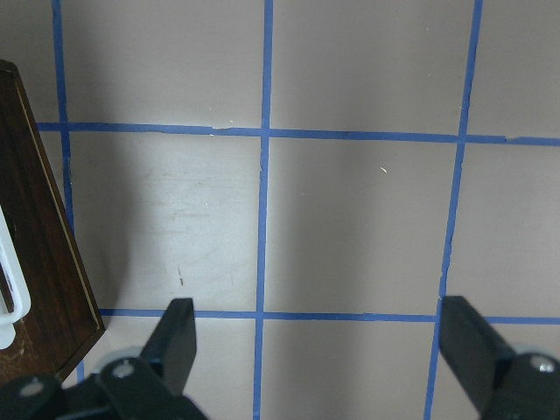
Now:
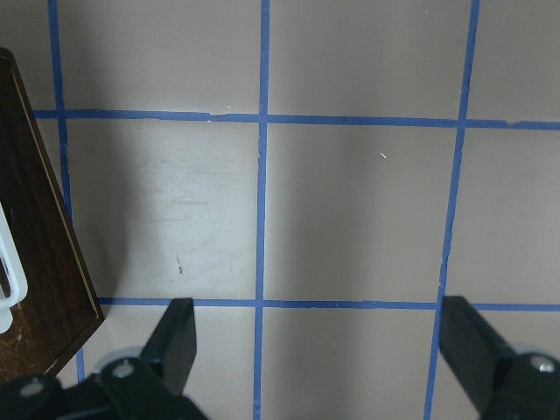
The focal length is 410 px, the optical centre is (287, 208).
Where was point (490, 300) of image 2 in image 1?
[489, 313]
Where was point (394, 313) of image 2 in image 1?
[393, 326]
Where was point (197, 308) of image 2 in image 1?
[198, 319]
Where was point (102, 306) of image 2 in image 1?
[103, 317]
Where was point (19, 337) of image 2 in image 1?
[22, 351]
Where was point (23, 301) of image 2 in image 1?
[26, 316]
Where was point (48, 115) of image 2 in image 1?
[51, 127]
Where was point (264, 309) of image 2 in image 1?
[265, 321]
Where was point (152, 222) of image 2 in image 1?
[154, 234]
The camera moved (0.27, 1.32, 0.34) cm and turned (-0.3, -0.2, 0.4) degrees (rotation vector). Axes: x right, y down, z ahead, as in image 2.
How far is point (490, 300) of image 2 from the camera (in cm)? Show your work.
In image 1: (489, 313)
Lens distortion: small
Without the rotation = (489, 313) rotated by (0.3, 0.2, -0.4) degrees = (491, 309)
Shift in y = 309 - 300 = 9 px, too small to triangulate
Estimated depth ~ 54.2 cm
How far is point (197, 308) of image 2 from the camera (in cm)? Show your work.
In image 1: (198, 319)
Lens distortion: small
Without the rotation = (198, 319) rotated by (0.3, 0.2, -0.4) degrees = (200, 317)
Shift in y = 317 - 308 = 9 px, too small to triangulate
Estimated depth ~ 53.4 cm
